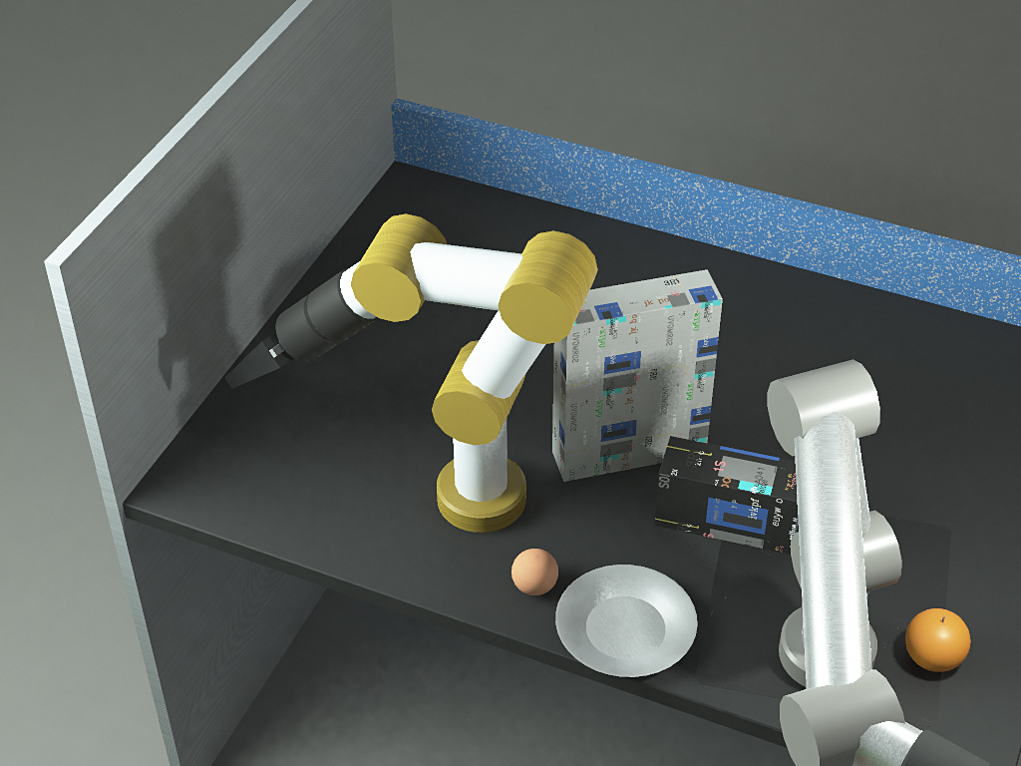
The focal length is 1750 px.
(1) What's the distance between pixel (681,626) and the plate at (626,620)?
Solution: About 0.07 m
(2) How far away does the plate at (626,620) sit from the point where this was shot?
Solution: About 2.09 m
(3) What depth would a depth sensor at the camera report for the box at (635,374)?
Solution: About 2.16 m
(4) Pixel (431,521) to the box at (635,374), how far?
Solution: About 0.32 m
